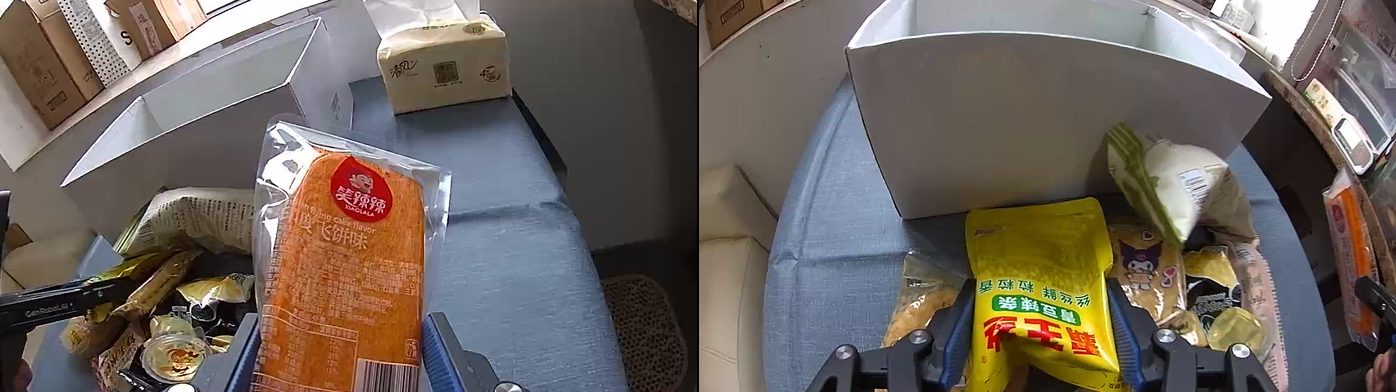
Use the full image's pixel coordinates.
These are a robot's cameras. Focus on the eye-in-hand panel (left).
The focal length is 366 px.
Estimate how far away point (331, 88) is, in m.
0.342
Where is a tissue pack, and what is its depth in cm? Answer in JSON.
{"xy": [443, 67], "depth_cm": 33.4}
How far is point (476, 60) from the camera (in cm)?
32.2
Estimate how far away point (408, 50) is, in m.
0.329
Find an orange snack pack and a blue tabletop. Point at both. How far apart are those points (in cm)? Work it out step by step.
Orange snack pack: at (348, 281), depth ~ 11.7 cm
Blue tabletop: at (503, 269), depth ~ 21.7 cm
Difference in the image plane ~ 10.2 cm
Depth difference = 21.7 - 11.7 = 10.0 cm
Straight-line distance = sqrt(difference in the image plane**2 + depth difference**2) = sqrt(10.2**2 + 10.0**2) = 14.3 cm
